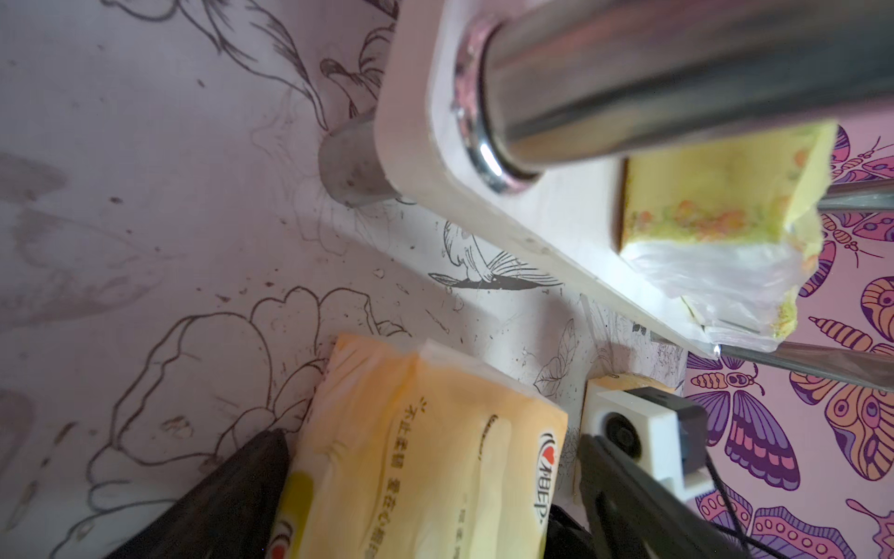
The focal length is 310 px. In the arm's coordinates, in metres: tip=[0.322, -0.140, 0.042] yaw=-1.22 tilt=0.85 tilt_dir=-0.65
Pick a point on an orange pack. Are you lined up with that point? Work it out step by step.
Orange pack: pixel (425, 464)
Where the gripper would land if lowered straight down: (433, 451)
Offset right in the picture ≈ -0.017 m
Offset up in the picture ≈ 0.012 m, after correcting for the viewing angle (in raw pixels, the point is below the landing spot)
Picture right, in the arm's axes = (cos(yaw), sin(yaw)) = (cos(-1.22), sin(-1.22)) = (0.344, -0.939)
Picture up, in the arm's axes = (-sin(yaw), cos(yaw)) = (0.939, 0.344)
Move = offset right × picture right + offset up × picture up = -0.017 × (0.344, -0.939) + 0.012 × (0.939, 0.344) = (0.005, 0.020) m
Target = tip + move = (0.322, -0.140) + (0.005, 0.020) = (0.327, -0.120) m
Distance to move = √(0.005² + 0.020²) = 0.021 m
Lined up (within 0.02 m)? 0.021 ≥ 0.02, so no
